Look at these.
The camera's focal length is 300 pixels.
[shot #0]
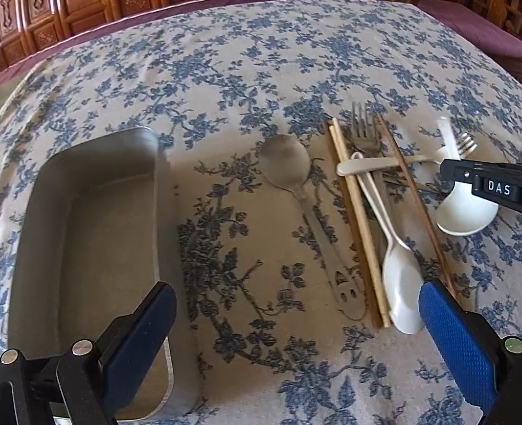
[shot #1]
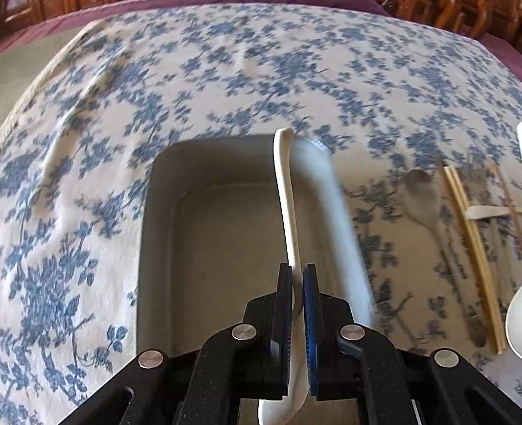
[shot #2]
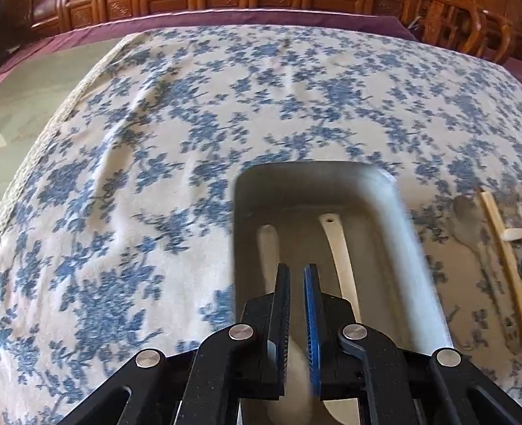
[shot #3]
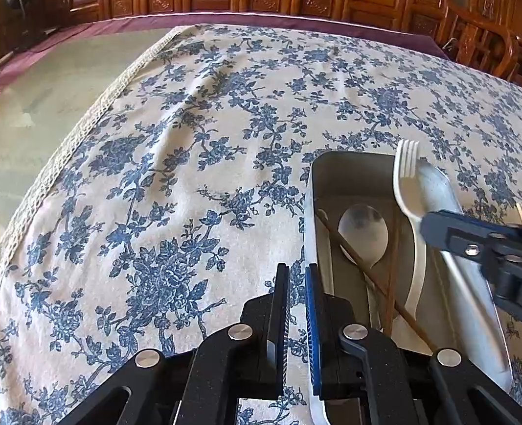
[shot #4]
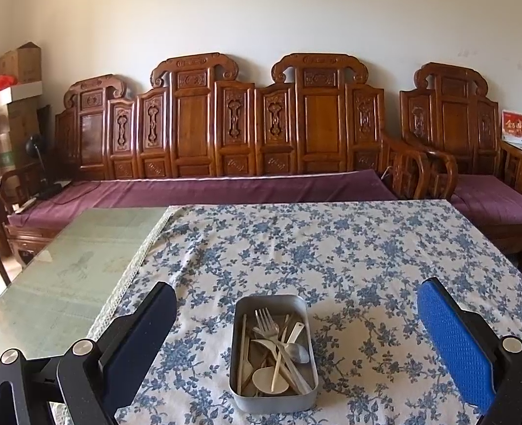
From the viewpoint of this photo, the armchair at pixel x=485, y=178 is 1.349 m away.
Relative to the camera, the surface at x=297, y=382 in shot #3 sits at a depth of 0.171 m.
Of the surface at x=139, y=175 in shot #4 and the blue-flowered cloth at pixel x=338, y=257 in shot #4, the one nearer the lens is the blue-flowered cloth at pixel x=338, y=257 in shot #4.
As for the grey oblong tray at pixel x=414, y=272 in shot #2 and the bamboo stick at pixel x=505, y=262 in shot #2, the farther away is the bamboo stick.
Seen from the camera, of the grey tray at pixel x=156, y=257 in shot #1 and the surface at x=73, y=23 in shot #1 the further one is the surface at x=73, y=23 in shot #1.
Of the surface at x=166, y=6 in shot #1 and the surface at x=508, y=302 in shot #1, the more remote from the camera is the surface at x=166, y=6 in shot #1.
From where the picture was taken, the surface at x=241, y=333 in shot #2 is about 0.082 m away.
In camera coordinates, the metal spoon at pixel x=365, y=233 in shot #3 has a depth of 0.223 m.
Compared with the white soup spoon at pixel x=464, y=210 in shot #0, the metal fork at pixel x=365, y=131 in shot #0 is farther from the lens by 0.082 m.
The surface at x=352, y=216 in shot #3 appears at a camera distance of 0.234 m.
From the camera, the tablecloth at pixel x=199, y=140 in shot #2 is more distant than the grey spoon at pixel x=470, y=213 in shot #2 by 0.063 m.
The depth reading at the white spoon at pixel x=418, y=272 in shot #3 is 0.196 m.
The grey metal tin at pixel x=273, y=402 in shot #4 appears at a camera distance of 0.343 m.
